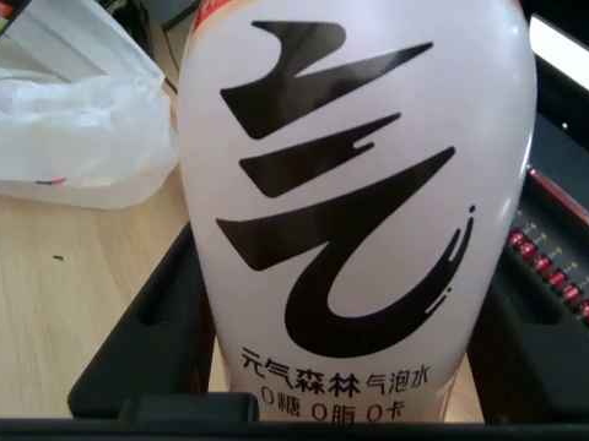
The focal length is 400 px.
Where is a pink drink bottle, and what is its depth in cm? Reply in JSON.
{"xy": [356, 184], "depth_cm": 6.3}
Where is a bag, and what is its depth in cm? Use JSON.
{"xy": [26, 123], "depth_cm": 19.4}
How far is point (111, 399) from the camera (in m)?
0.07
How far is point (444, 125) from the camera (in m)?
0.06
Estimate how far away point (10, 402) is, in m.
0.15
